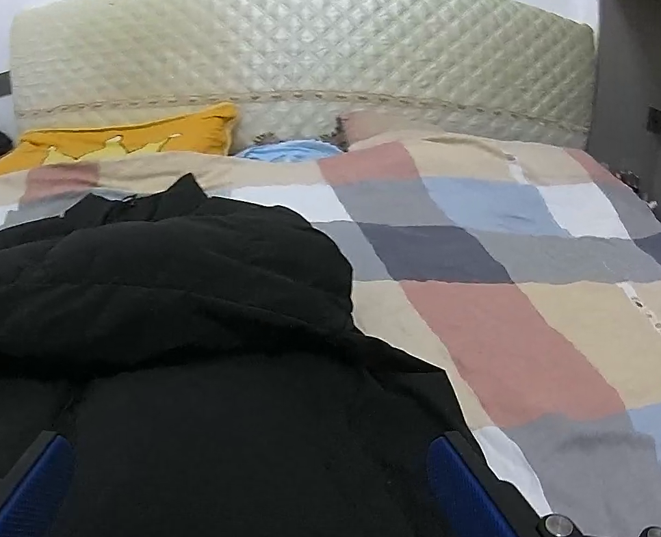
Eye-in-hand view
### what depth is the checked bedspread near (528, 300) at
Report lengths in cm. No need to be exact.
50 centimetres

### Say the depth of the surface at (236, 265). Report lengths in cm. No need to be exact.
32 centimetres

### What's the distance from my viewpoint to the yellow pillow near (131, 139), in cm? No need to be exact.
83 centimetres

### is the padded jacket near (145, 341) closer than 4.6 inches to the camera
no

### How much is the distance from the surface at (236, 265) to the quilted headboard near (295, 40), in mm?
872 millimetres

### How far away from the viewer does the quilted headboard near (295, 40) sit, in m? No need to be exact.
0.97 metres

